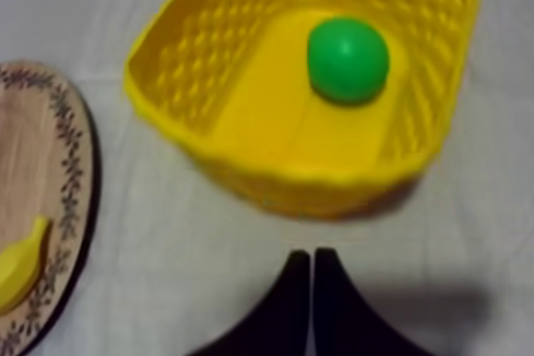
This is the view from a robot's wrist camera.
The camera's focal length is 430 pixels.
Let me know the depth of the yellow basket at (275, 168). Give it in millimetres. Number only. 186
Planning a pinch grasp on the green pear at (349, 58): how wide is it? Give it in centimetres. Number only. 5.9
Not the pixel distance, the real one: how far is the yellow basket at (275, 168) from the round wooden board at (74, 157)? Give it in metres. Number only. 0.201
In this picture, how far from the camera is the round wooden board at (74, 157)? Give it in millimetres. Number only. 288
